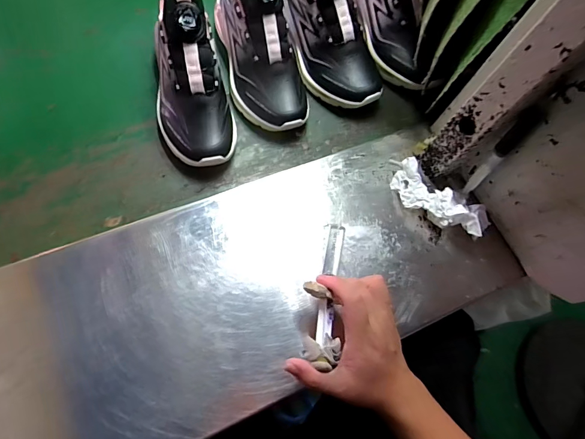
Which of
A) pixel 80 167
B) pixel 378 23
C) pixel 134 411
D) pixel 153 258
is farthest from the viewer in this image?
pixel 378 23

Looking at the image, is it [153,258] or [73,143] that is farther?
[73,143]

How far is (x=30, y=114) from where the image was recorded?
1.548 ft

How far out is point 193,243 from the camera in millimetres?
418

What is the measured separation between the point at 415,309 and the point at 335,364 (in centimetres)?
13.0

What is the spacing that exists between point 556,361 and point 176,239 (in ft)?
3.768

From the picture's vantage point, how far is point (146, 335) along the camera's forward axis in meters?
0.374

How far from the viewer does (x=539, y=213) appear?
41.3 cm

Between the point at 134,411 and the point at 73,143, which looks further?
the point at 73,143

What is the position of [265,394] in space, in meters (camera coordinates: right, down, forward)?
(-0.027, 0.172, 0.369)

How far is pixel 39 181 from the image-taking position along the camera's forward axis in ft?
1.449

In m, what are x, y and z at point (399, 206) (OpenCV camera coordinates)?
(0.132, -0.017, 0.474)

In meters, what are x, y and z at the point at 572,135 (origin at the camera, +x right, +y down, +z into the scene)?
(0.251, -0.076, 0.352)

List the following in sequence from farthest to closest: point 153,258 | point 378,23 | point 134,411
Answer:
1. point 378,23
2. point 153,258
3. point 134,411

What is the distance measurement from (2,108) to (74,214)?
0.584 feet

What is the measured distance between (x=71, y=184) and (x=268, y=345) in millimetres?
309

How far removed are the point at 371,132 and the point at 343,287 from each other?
0.281 metres

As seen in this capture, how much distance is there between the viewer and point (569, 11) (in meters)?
0.285

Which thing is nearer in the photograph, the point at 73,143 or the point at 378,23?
the point at 73,143

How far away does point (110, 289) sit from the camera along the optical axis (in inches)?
15.09

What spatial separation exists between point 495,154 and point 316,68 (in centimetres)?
26.0

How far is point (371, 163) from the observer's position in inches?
19.25

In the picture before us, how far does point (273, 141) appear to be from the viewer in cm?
51.7
